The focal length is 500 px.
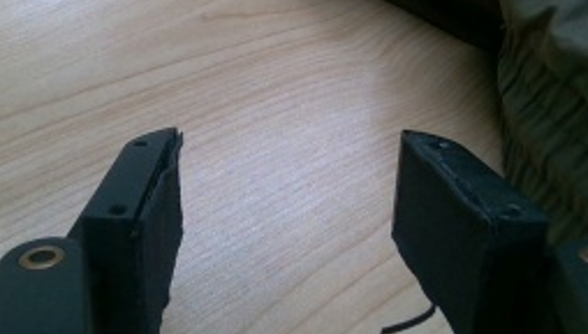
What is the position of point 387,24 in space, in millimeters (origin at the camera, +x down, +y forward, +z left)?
(-58, 207, -38)

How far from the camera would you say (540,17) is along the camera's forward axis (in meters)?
0.175

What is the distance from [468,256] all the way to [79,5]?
158mm

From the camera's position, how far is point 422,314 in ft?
0.497

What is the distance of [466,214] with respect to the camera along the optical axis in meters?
0.078

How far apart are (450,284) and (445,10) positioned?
0.159m

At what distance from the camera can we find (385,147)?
178 millimetres

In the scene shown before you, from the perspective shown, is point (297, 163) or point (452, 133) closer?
point (297, 163)

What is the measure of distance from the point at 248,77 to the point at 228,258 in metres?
0.067

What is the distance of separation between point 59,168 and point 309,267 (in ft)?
0.262

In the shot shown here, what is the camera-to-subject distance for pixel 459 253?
0.262ft

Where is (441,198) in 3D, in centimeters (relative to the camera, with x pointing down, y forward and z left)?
(0.5, 8.5, -2.4)

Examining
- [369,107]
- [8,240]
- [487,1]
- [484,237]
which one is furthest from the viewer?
[487,1]

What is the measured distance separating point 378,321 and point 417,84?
9.2 cm

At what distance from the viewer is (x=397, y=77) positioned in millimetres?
195

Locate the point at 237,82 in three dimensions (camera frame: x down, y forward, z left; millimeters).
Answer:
(-30, 175, 20)

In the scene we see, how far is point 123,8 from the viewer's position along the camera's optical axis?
178 mm

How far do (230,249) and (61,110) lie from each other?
0.070 metres

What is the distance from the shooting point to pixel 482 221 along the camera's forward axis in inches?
2.91

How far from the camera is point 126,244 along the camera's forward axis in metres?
0.071

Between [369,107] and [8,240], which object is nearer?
[8,240]

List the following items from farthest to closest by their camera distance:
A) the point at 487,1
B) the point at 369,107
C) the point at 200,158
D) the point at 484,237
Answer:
the point at 487,1
the point at 369,107
the point at 200,158
the point at 484,237

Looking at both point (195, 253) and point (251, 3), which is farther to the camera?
point (251, 3)
